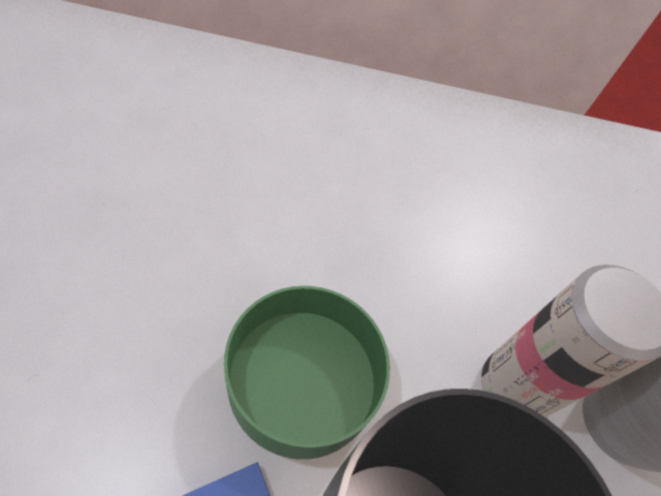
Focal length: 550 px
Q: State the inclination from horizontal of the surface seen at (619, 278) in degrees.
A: 0
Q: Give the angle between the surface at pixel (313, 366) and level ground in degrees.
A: 0
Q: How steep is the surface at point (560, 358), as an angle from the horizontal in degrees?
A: 90
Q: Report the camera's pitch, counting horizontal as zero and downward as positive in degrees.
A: 58
